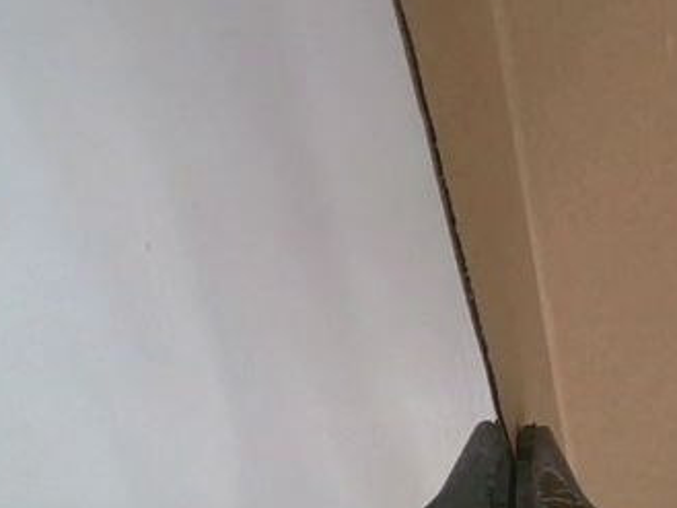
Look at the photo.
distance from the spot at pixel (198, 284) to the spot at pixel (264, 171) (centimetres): 6.4
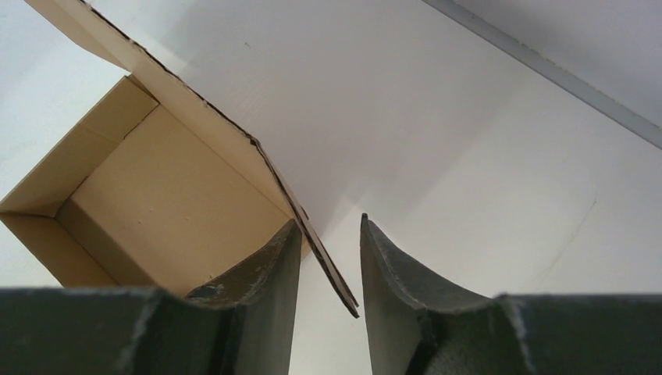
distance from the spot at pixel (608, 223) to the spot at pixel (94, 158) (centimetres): 56.4
